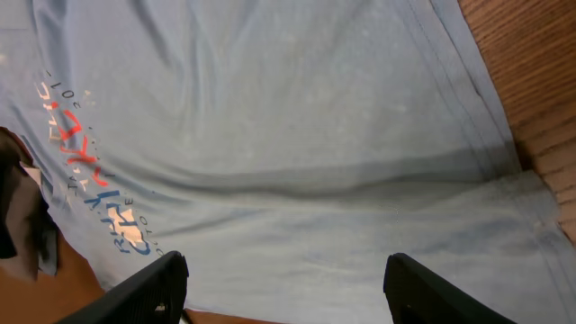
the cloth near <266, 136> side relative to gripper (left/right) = left
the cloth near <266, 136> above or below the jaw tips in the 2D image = above
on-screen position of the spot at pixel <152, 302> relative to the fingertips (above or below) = below
